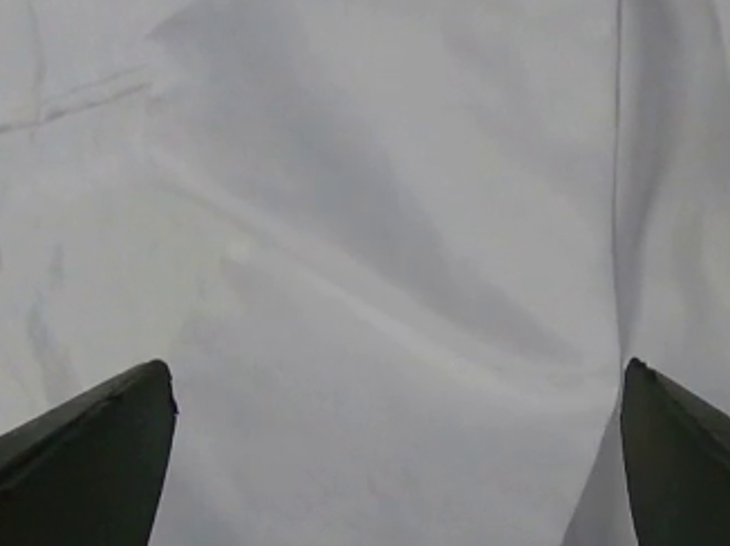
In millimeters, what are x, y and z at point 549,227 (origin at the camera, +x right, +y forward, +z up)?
(66, 310, 16)

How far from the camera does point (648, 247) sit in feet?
0.969

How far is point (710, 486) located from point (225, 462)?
28.7 centimetres

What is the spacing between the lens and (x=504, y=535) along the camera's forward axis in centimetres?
31.5

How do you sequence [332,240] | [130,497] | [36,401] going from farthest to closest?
[36,401] > [332,240] > [130,497]

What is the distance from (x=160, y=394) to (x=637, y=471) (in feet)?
0.256

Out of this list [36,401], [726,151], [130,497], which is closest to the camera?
[130,497]

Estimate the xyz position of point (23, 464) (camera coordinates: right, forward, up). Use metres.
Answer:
(-0.038, 0.102, -0.022)

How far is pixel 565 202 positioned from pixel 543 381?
0.064 meters

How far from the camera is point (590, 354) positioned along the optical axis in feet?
0.994

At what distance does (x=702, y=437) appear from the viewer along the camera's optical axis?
105mm

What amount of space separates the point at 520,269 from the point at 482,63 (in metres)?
0.077

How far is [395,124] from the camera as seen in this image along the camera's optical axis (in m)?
0.337

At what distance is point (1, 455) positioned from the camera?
0.105 metres

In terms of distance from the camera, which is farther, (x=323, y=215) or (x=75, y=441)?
(x=323, y=215)

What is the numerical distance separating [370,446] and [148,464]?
0.673 ft

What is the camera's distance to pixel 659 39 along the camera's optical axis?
0.969 ft

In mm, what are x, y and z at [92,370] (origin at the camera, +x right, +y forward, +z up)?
(-119, 396, -43)

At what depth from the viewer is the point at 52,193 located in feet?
1.332

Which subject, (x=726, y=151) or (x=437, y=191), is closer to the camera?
(x=726, y=151)

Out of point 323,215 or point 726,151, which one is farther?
point 323,215

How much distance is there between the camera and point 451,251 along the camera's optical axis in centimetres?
32.6

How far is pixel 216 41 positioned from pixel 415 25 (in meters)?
0.088
